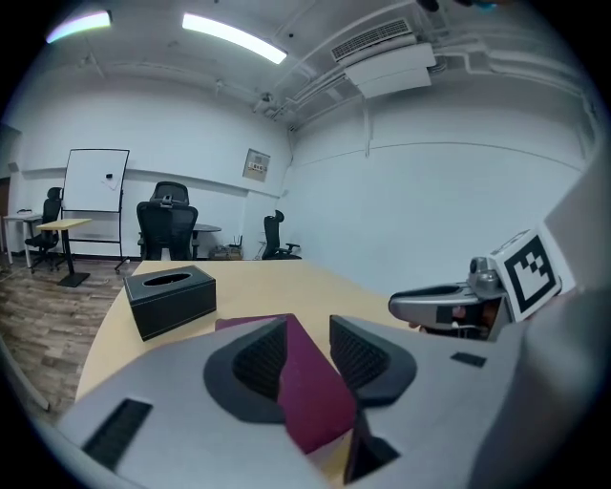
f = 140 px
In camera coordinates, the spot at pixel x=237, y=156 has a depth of 214 cm.
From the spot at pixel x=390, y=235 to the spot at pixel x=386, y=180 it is 62 cm.
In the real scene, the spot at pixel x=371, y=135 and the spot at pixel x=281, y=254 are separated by 210 cm, point to point.
